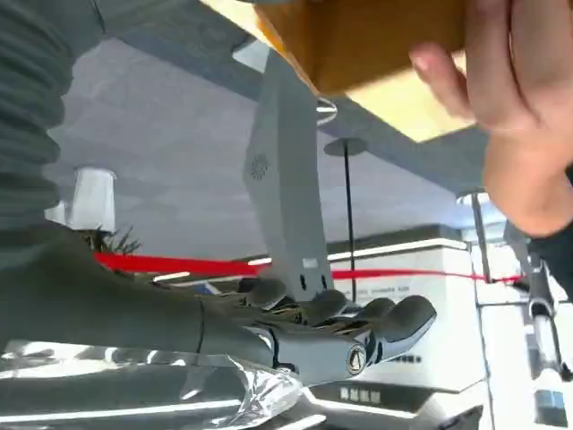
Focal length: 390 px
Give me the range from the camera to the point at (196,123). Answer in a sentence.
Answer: The camera is separated from the point at (196,123) by 2.21 metres.
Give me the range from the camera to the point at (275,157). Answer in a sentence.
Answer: The camera is separated from the point at (275,157) by 1.36 metres.
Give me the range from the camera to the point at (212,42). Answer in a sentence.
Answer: The camera is separated from the point at (212,42) by 1.57 metres.
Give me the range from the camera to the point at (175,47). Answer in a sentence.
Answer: The camera is separated from the point at (175,47) by 1.60 metres.
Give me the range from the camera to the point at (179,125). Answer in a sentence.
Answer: The camera is separated from the point at (179,125) by 2.24 metres.
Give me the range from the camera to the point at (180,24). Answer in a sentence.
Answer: The camera is separated from the point at (180,24) by 1.46 metres.
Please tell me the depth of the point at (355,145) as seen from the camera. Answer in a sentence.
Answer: The point at (355,145) is at a depth of 2.60 metres.
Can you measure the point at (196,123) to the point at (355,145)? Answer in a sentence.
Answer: The real-world distance between the point at (196,123) and the point at (355,145) is approximately 1.05 metres.
